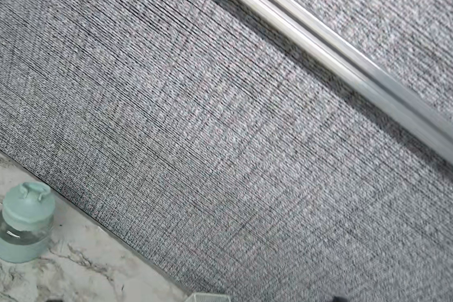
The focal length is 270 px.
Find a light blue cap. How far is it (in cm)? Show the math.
Position in the image: (28, 201)
Edges: (28, 182), (28, 230)
Span in pixels = 230 - 182 = 48 px
Actual span ≈ 6.7 cm
Distance = focal length * actual span / span in pixels = 270 * 6.7 / 48 = 37.7 cm
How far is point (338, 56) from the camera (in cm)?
30.5
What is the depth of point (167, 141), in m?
0.468
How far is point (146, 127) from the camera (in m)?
0.469
